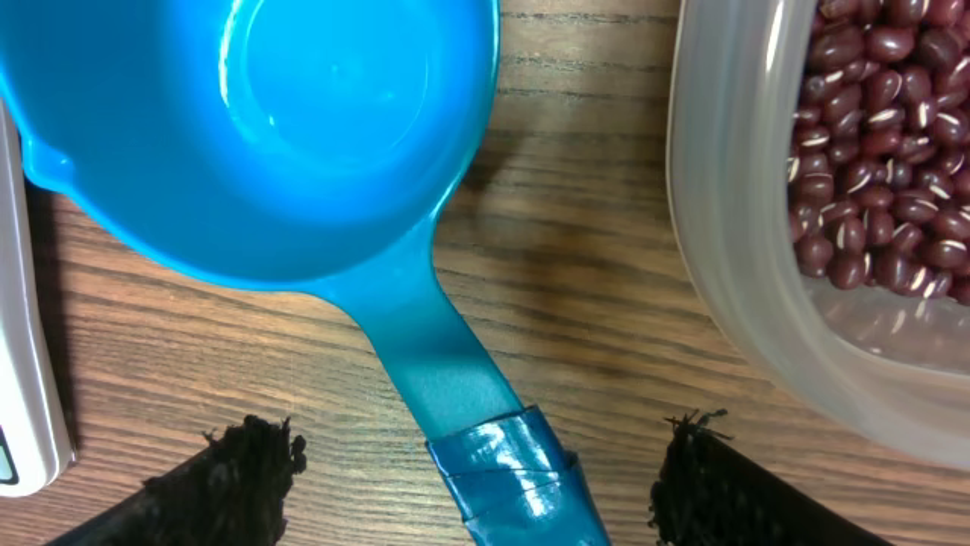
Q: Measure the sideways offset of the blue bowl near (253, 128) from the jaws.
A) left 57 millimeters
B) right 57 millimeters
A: A
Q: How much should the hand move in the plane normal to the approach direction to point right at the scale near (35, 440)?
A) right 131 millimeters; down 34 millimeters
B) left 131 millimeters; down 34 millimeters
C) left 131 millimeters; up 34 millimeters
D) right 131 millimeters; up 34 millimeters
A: B
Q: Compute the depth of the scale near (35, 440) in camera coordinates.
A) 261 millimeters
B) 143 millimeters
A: B
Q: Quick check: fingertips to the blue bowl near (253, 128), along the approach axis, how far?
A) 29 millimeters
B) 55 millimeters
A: B
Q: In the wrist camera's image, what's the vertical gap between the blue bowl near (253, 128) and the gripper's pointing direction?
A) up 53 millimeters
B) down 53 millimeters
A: A
